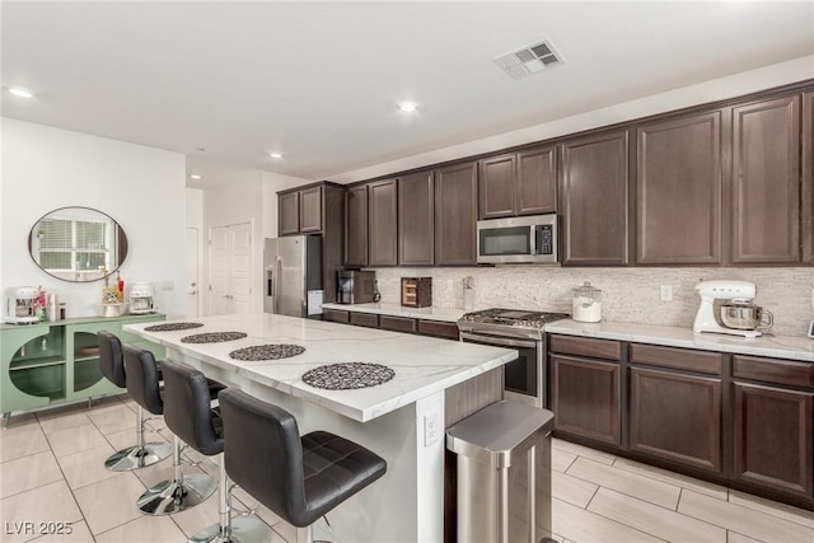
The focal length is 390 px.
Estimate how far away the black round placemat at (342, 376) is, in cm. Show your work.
Edges: (301, 379), (395, 372)
True size ≈ 37.5 cm
Apparent size = √((395 − 301)² + (379 − 372)²) = 94 px
Depth = focal length × true size ÷ apparent size = 390 × 37.5 ÷ 94 = 155.6 cm
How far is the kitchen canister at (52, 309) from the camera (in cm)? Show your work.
Edges: (52, 292), (53, 322)
True size ≈ 27.4 cm
Apparent size = √((53 − 52)² + (322 − 292)²) = 30 px
Depth = focal length × true size ÷ apparent size = 390 × 27.4 ÷ 30 = 356.2 cm
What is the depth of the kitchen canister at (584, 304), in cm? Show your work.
Edges: (586, 281), (586, 323)
True size ≈ 34.1 cm
Apparent size = 323 − 281 = 42 px
Depth = focal length × true size ÷ apparent size = 390 × 34.1 ÷ 42 = 316.6 cm
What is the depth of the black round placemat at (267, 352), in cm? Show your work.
Edges: (229, 355), (306, 349)
True size ≈ 39.1 cm
Apparent size = √((306 − 229)² + (355 − 349)²) = 77 px
Depth = focal length × true size ÷ apparent size = 390 × 39.1 ÷ 77 = 198.0 cm
